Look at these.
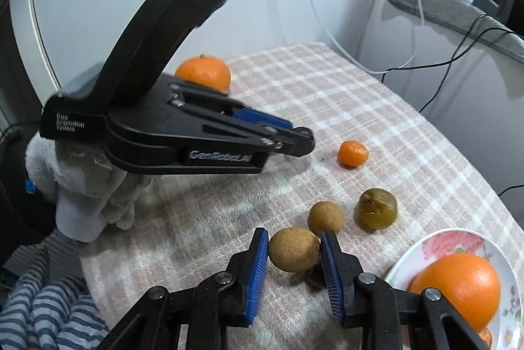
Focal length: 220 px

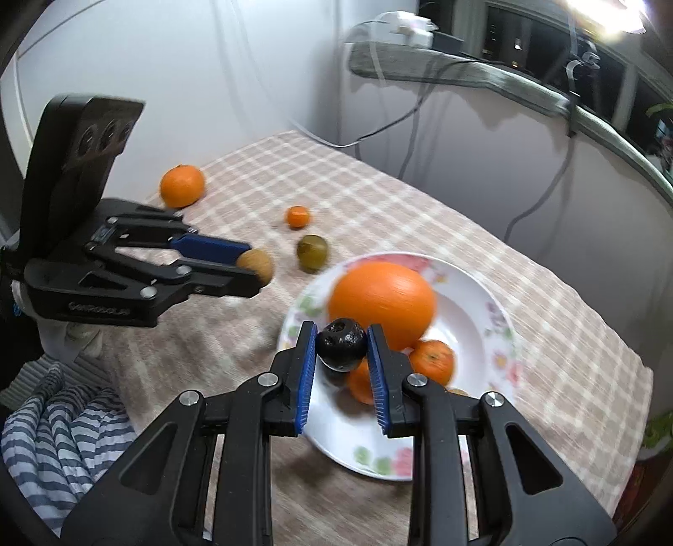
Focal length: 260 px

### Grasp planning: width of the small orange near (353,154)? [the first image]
3.1 cm.

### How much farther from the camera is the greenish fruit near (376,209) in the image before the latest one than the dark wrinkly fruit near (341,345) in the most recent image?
5.1 cm.

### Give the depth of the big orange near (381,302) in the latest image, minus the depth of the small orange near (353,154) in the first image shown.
-4.7 cm.

